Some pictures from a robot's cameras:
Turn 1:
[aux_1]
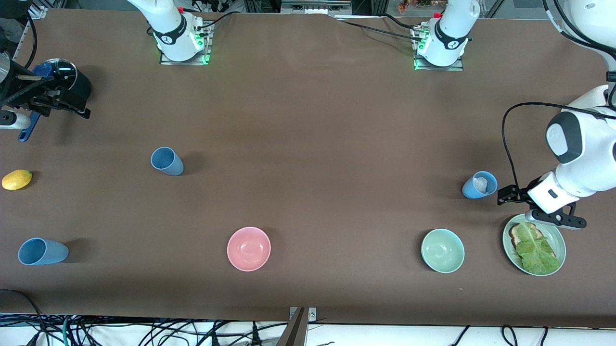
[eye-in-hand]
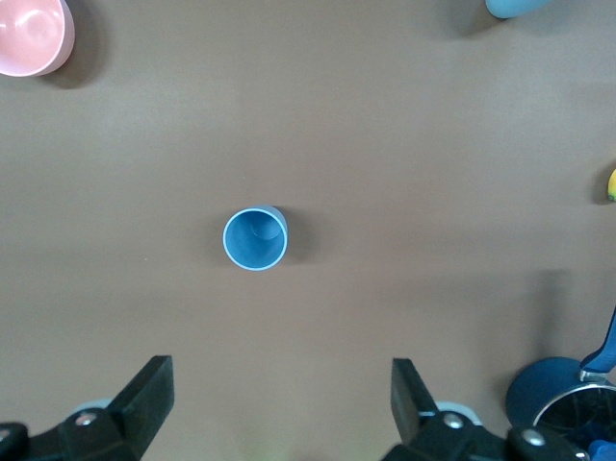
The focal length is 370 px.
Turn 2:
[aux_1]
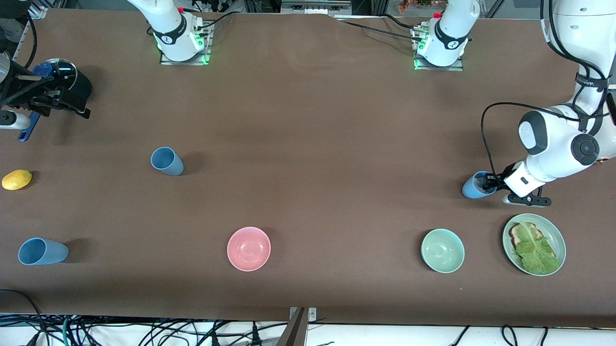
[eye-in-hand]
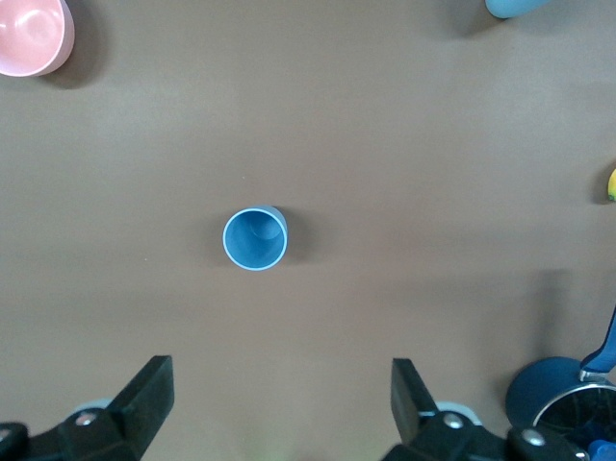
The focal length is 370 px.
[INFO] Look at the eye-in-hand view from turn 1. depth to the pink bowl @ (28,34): 50cm
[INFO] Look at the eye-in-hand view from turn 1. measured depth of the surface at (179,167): 55cm
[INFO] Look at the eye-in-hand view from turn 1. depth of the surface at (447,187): 54cm
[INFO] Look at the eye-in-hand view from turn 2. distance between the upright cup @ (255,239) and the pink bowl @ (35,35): 41cm
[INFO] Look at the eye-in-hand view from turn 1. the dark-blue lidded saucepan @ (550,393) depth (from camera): 52cm
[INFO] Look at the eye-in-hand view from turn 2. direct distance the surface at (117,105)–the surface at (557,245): 68cm
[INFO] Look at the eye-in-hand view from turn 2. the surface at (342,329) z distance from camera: 60cm
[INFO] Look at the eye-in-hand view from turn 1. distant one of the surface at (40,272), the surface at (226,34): the surface at (40,272)
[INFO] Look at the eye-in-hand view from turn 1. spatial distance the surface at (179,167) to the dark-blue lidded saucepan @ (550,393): 62cm
